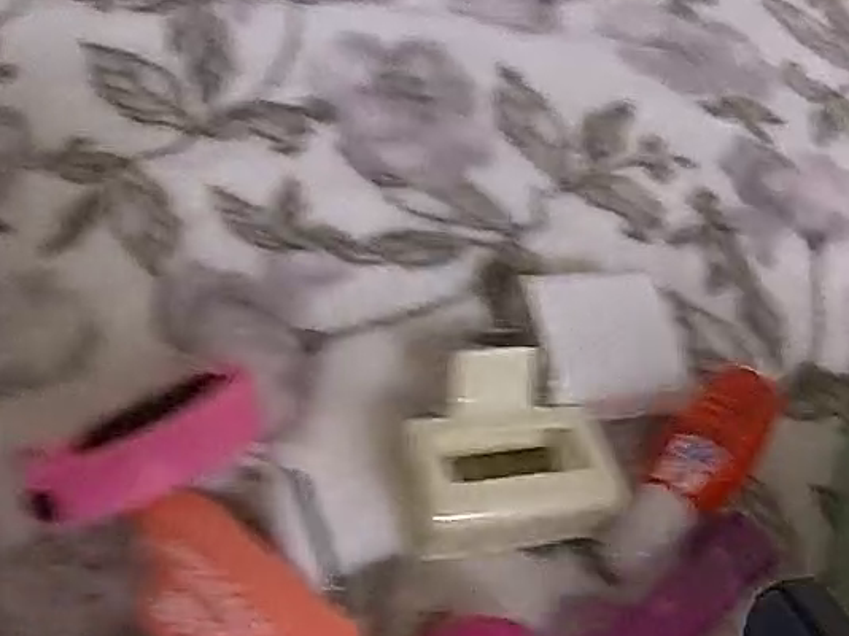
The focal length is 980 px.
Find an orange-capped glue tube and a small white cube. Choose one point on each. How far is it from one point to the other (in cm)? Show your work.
Orange-capped glue tube: pixel (706, 439), depth ≈ 26.0 cm
Small white cube: pixel (595, 336), depth ≈ 26.7 cm
Gap in the image plane ≈ 4.3 cm
Depth gap = 26.7 - 26.0 = 0.7 cm
Distance = √(gap in the image plane² + depth gap²) = √(4.3² + 0.7²) = 4.4 cm
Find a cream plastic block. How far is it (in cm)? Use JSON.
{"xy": [507, 471], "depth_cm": 24.6}
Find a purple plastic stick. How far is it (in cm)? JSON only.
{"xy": [666, 614], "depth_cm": 24.0}
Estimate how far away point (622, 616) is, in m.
0.24
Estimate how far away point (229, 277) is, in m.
0.30
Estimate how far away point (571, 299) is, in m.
0.27
